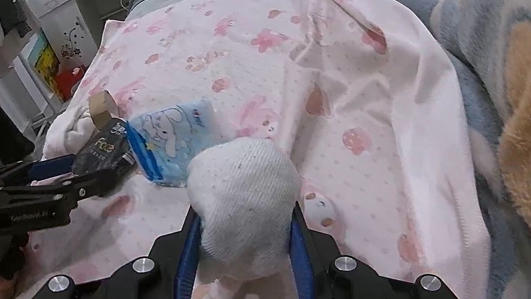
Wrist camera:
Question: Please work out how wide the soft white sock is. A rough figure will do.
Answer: 4 cm

